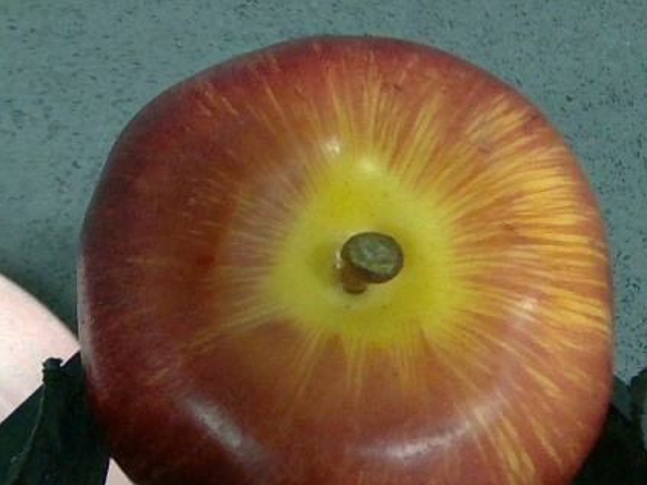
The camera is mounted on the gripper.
Q1. Could you check which is nearer to the camera, the spot at column 48, row 19 or the spot at column 411, row 468? Reply in plain English.
A1. The spot at column 48, row 19 and the spot at column 411, row 468 differ in depth, and the closer of them is the spot at column 411, row 468.

Q2. What is the depth value of the spot at column 265, row 418? Use cm. Reply in plain English.
A2. The spot at column 265, row 418 lies at roughly 6.8 centimetres from the camera.

Q3. Where along the depth axis is the spot at column 100, row 188, counting from the camera? Use cm. Reply in plain English.
A3. The picture puts the spot at column 100, row 188 at a depth of 8.3 centimetres.

Q4. I want the one farther from the camera, the spot at column 369, row 255 or the spot at column 96, row 36. Reply in plain English.
A4. Given the spot at column 369, row 255 and the spot at column 96, row 36, the farther one from the lens is the spot at column 96, row 36.

